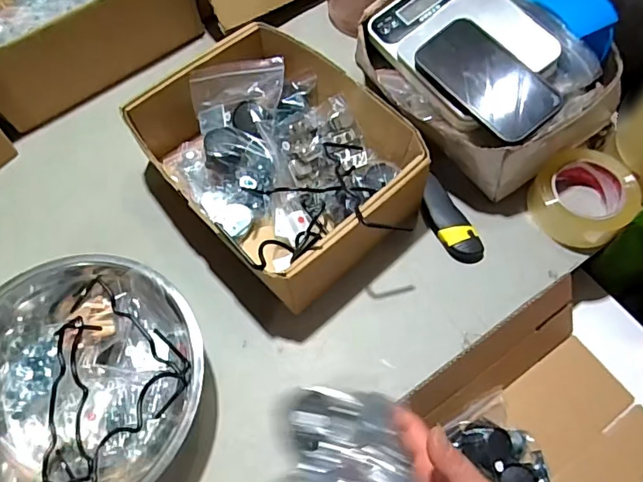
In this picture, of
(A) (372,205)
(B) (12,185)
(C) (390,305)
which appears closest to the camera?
(A) (372,205)

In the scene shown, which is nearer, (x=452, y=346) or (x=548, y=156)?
(x=452, y=346)

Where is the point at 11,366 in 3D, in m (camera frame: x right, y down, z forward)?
(-0.320, 0.129, 0.516)

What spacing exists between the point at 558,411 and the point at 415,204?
0.978 feet

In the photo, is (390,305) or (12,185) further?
(12,185)

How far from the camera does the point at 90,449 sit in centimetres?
48.1

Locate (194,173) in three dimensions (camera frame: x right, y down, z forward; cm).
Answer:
(-16.2, -8.6, 63.8)

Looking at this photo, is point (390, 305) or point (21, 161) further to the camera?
point (21, 161)

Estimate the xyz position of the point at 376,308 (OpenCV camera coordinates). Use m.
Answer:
(0.062, 0.076, 0.564)

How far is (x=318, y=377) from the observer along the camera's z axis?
533 mm

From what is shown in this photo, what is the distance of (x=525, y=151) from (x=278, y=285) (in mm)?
308

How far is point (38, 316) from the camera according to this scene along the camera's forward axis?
1.855 feet

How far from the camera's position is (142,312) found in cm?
52.6

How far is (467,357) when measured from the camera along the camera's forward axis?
540 millimetres

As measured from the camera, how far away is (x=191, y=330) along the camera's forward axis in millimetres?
491

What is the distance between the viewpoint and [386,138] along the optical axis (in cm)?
60.0

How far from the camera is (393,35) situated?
2.087 ft

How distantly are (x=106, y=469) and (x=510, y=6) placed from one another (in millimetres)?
677

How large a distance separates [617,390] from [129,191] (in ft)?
2.14

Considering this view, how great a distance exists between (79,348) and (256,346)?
179mm

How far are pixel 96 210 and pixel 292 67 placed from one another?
1.023ft

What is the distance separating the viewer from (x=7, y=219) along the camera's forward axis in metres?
0.60

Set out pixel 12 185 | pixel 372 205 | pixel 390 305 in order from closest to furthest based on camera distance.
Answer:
pixel 372 205 → pixel 390 305 → pixel 12 185
